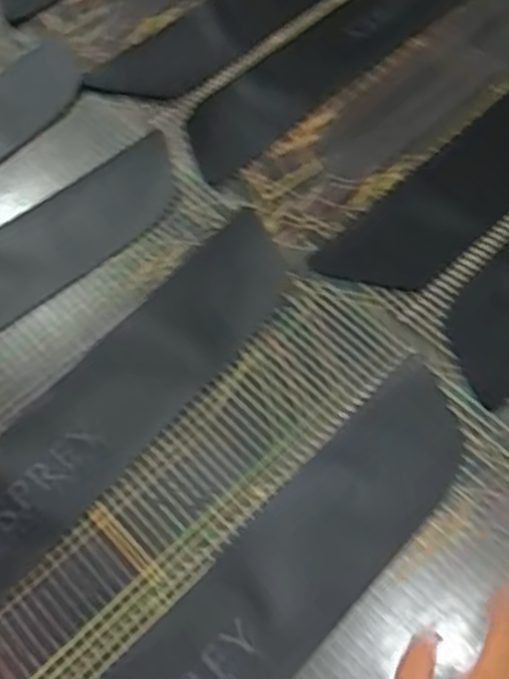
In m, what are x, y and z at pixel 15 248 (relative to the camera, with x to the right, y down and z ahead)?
(-0.254, -0.097, 0.838)

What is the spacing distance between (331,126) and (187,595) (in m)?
0.558

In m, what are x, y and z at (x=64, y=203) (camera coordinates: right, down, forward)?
(-0.209, -0.151, 0.868)

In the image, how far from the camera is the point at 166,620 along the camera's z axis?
0.651 meters

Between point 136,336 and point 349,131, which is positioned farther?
point 349,131

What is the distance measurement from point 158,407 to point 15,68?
0.517 meters

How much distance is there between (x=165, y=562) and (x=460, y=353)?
0.341 meters

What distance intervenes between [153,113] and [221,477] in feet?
1.541

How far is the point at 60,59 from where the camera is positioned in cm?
99.2

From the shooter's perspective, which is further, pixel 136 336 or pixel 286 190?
pixel 286 190

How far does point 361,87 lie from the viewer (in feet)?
3.143

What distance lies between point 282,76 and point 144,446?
1.683ft

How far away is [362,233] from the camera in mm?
847

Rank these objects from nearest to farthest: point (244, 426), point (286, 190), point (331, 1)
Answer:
point (244, 426) → point (286, 190) → point (331, 1)

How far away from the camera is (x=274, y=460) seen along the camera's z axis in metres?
0.714

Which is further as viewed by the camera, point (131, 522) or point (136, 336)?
point (136, 336)

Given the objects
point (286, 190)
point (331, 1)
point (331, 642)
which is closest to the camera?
point (331, 642)

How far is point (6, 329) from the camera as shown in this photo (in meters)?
0.791

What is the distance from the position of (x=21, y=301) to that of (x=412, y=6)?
0.644m

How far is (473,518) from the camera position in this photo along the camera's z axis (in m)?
0.682

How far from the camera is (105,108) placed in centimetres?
94.2

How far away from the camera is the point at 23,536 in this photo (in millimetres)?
686

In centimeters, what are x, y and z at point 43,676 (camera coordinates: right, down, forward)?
(-16.8, 26.8, 63.2)
